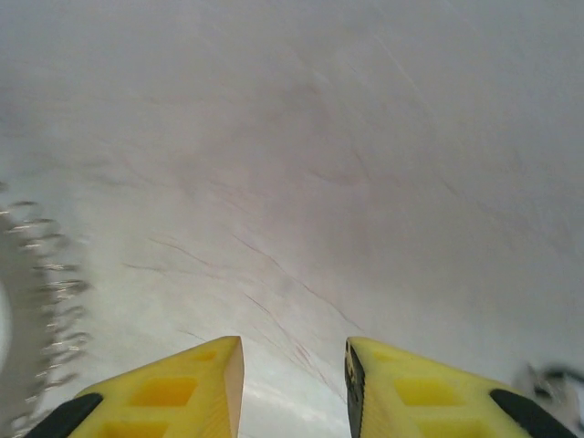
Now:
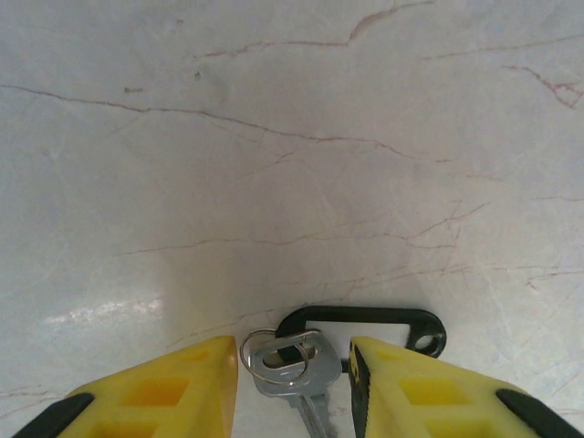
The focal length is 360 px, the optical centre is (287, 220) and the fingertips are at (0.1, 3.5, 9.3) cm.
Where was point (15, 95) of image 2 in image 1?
[479, 213]
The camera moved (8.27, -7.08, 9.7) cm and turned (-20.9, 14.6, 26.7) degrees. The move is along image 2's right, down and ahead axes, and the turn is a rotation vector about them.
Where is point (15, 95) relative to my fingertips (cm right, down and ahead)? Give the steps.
Same point in image 1: (479, 213)
Lens distortion: small
Corrected for the turn = (479, 213) rotated by (20.9, -14.6, -26.7) degrees = (336, 16)
Parallax in x = 336 - 15 = 321 px
Pixels from centre = 336 - 287 = 49 px
Depth = (focal length * move right - pixels from centre * move ahead) / parallax = (360 * 8.27 - 49 * 9.7) / 321 = (2977.2 - 475.3) / 321 = 2501.9 / 321 = 7.8 cm
Right of the camera = (x - centre x) * depth / focal length = (15 - 287) * 7.8 / 360 = -5.9 cm
Down from the camera = (y - centre y) * depth / focal length = (95 - 220) * 7.8 / 360 = -2.7 cm
From the fingertips = (right, down, depth) - fingertips = (-5.9, -2.7, 7.8) - (0.1, 3.5, 9.3) = (-6.0, -6.2, -1.5) cm
Between the fingers? no
